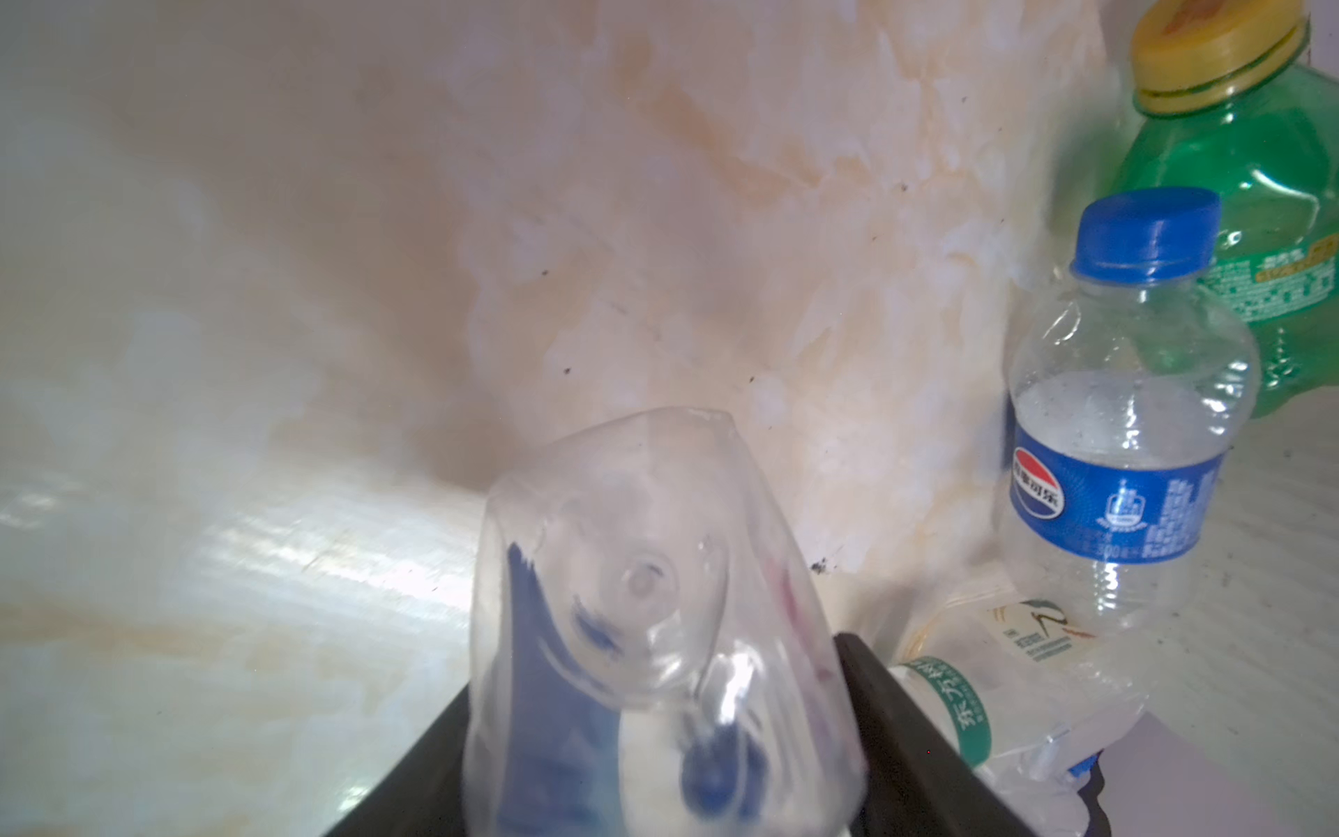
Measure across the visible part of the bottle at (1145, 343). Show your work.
Actual size ≈ 14.8 cm
Edge pixels: (1058, 604), (1197, 188)
Size in the image = √((1197 − 1058)² + (604 − 188)²) = 439 px
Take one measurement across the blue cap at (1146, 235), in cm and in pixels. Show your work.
Actual size ≈ 2.7 cm
Edge pixels: (1146, 190), (1146, 283)
Size in the image = 283 − 190 = 93 px
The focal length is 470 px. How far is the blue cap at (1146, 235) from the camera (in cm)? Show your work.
Distance from the camera = focal length × actual size ÷ size in the image = 470 × 2.7 ÷ 93 = 13.6 cm
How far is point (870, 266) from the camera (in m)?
0.14
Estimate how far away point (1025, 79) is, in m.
0.14
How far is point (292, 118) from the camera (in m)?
0.08
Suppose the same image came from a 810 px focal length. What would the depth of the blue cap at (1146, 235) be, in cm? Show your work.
Distance from the camera = focal length × actual size ÷ size in the image = 810 × 2.7 ÷ 93 = 23.5 cm
